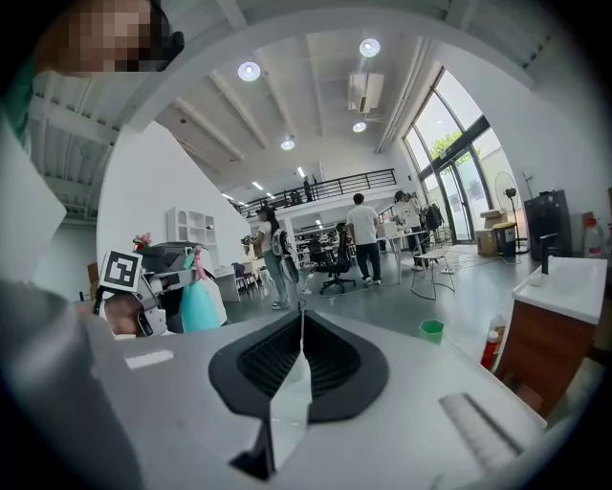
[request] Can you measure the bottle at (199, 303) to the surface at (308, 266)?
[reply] 18.6 feet
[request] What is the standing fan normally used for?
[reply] Moving air to cool people
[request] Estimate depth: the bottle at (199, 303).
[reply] 0.8 feet
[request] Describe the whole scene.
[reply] This is a wide fisheye view of a bright, high-ceilinged room with white walls, round ceiling lights and tall windows on the right. Several people are standing among desks and chairs, and a railed upper level runs along the back. In the foreground are a black gripper-like part over a grey surface, a small green container and a sink-like white top on a brown cabinet.
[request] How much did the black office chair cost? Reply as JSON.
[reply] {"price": null, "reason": "The photo can't show what the chair cost."}
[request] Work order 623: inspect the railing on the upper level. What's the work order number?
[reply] Work order 623
